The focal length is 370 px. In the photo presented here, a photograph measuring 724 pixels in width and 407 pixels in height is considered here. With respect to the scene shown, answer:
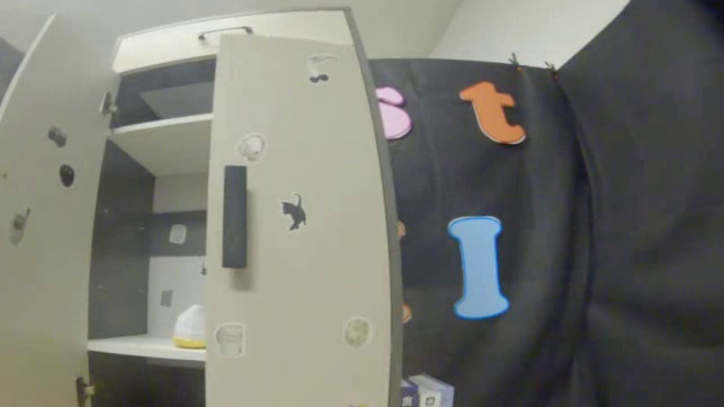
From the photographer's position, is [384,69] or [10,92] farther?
[384,69]

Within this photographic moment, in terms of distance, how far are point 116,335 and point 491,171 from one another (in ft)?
3.81

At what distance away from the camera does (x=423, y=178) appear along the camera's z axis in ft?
3.65

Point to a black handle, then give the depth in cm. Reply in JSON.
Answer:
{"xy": [234, 215], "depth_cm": 42.1}

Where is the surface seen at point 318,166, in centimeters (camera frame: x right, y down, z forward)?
(-6.3, -6.2, 53.6)

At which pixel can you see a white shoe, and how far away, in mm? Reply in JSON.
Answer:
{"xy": [189, 327], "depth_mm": 502}

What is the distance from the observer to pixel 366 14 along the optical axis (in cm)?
224.1

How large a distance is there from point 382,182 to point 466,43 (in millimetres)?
2057

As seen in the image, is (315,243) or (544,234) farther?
(544,234)

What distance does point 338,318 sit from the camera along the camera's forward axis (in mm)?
465

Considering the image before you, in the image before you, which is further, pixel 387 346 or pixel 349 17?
pixel 349 17

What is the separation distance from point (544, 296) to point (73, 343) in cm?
120.4

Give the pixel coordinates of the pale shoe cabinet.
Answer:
[230, 33]

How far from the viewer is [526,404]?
90.9 centimetres

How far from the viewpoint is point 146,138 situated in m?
0.65

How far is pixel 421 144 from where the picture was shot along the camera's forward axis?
1.16 meters

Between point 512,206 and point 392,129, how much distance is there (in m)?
0.47

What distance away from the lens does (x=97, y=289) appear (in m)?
0.52

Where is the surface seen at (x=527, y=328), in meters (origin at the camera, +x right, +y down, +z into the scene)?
(0.534, 0.390, 0.971)

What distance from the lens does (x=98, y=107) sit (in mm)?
532
